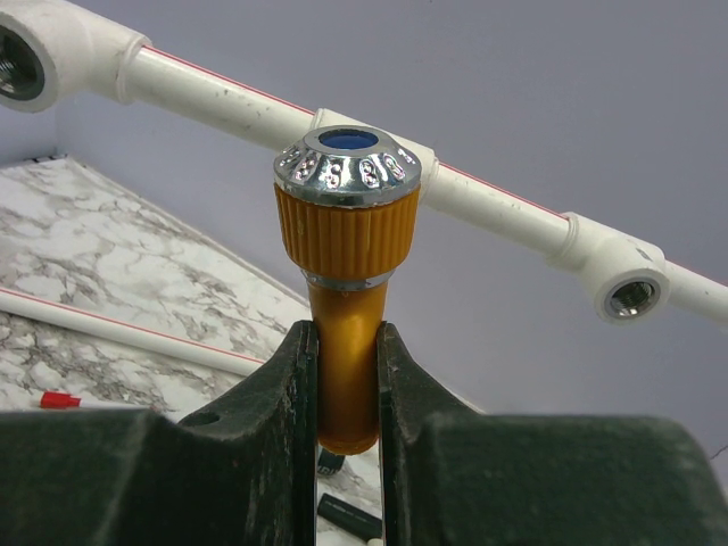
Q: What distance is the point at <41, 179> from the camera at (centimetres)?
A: 72.7cm, roughly.
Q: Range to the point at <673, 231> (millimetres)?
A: Around 513mm.
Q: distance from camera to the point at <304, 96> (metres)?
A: Roughly 0.615m.
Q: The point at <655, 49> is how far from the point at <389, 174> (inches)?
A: My estimate is 19.7in.
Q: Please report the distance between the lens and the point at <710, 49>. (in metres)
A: Close to 0.438m.
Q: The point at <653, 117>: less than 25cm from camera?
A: No.
